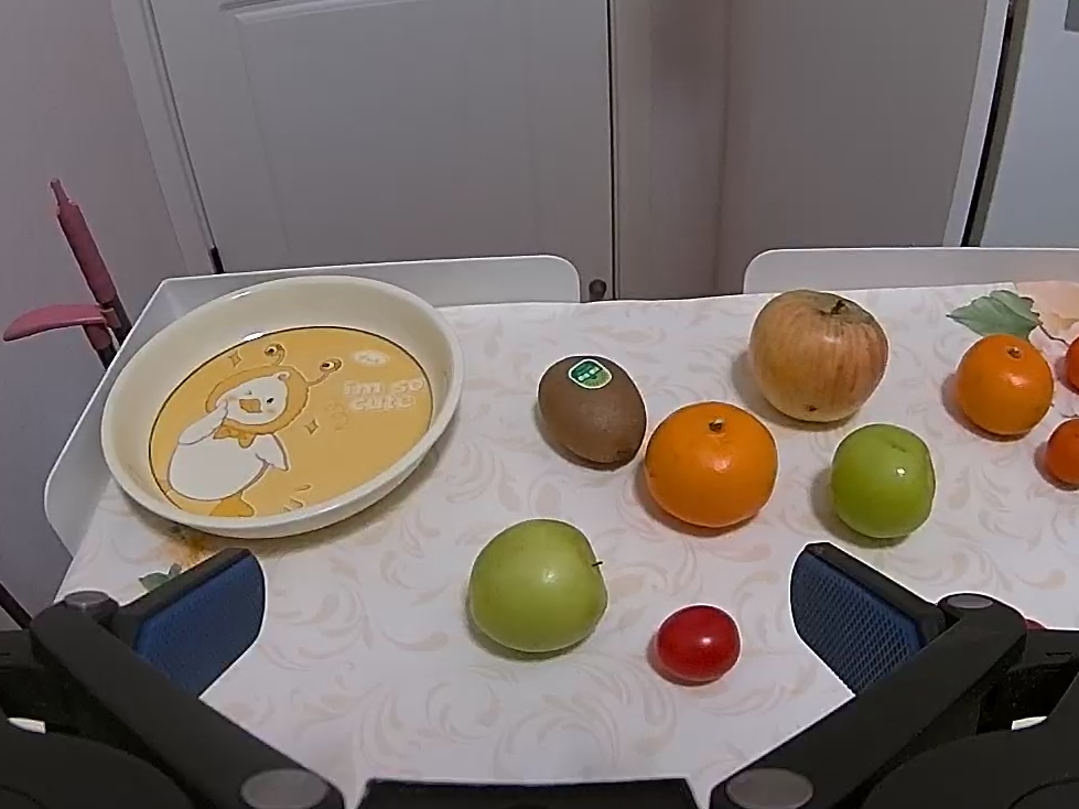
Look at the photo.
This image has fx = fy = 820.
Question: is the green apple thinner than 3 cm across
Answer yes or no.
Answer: no

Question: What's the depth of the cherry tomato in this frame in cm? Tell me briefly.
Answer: That's 30.5 cm.

